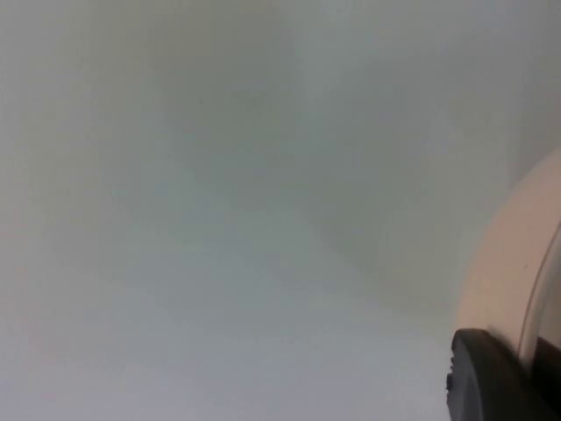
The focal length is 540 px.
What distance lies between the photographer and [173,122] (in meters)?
0.25

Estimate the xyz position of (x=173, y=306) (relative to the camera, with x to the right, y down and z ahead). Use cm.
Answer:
(-5.3, 4.2, 25.9)

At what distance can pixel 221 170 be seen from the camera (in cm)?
25.1

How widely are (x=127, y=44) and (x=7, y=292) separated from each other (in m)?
0.13

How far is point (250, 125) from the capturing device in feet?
0.81

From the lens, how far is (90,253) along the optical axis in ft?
0.85

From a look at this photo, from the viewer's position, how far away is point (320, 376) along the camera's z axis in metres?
0.26

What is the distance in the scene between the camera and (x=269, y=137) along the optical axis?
24.8 cm

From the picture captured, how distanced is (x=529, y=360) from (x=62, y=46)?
0.777 ft

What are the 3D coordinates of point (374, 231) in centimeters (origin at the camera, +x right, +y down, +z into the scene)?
(4.2, 0.5, 24.9)

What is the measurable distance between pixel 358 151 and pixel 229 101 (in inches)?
2.52

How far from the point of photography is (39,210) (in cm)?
25.9

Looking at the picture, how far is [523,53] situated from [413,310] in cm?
12.4

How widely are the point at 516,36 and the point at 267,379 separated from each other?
19.2 cm

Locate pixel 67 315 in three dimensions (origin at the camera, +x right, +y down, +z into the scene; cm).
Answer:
(-10.5, 4.6, 26.2)

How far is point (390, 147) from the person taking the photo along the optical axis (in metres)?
0.24

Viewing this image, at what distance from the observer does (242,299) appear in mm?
257

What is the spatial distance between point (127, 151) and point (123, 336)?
0.292ft
